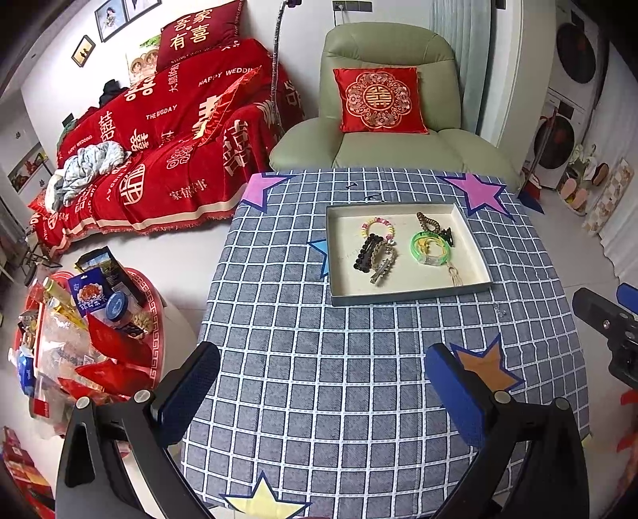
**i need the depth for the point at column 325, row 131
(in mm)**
About 925mm.

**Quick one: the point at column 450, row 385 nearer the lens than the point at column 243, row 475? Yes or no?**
Yes.

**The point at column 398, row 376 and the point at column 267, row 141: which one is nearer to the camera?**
The point at column 398, row 376.

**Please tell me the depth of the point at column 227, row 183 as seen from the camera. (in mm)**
About 1034mm.

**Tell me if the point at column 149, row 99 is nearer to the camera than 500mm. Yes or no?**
No.

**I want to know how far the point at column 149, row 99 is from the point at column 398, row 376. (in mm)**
About 2069mm.

